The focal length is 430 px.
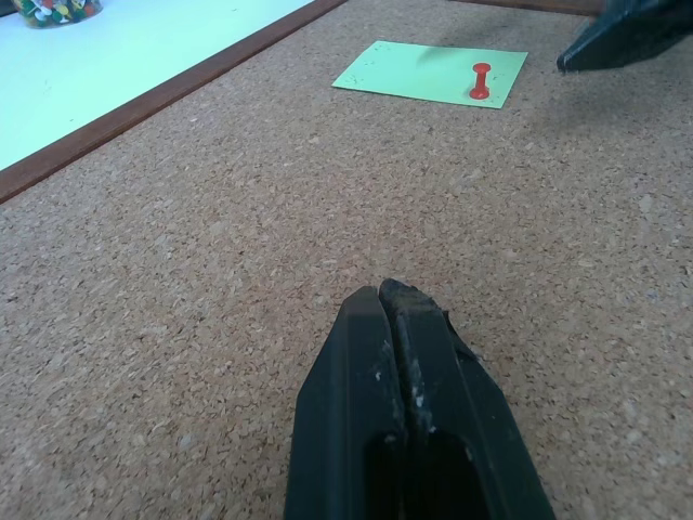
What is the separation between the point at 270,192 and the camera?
14.3cm

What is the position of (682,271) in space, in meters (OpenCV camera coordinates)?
(0.086, 0.002, 0.108)

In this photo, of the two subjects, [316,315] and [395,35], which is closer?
[316,315]

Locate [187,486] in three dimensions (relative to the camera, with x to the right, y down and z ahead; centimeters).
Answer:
(-3.2, 4.5, 8.4)

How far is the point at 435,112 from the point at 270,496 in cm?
14.5

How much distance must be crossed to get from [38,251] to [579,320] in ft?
0.519

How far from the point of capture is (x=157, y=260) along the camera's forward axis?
4.98 inches

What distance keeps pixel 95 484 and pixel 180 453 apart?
0.057ft

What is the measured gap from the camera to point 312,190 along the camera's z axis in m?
0.142

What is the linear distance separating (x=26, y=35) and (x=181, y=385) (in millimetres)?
345

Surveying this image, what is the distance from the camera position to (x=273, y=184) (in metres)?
0.146

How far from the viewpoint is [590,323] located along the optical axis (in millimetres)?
100

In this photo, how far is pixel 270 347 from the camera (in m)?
0.104

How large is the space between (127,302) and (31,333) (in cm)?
2.5

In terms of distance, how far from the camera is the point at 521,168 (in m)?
0.140

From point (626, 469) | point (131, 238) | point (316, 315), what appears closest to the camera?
point (626, 469)

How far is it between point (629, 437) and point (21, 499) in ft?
0.401

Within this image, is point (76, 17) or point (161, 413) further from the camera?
point (76, 17)

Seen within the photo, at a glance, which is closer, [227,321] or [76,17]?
[227,321]

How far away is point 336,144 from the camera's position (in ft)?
0.521

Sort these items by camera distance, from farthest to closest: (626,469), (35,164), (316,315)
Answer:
(35,164)
(316,315)
(626,469)

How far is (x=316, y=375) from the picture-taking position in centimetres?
7.4

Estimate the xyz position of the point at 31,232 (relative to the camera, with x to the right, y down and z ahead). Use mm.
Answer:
(-105, -11, 141)
